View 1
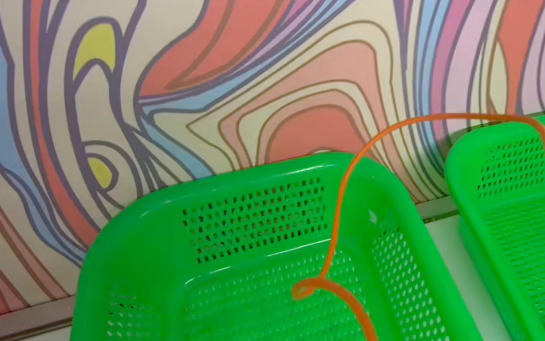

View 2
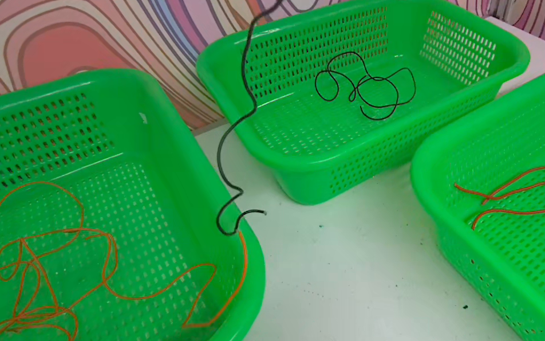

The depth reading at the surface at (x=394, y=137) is thirty-eight centimetres.
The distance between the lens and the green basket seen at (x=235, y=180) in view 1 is thirty-seven centimetres.
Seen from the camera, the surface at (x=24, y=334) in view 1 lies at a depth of forty-three centimetres.
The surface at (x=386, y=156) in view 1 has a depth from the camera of forty centimetres.
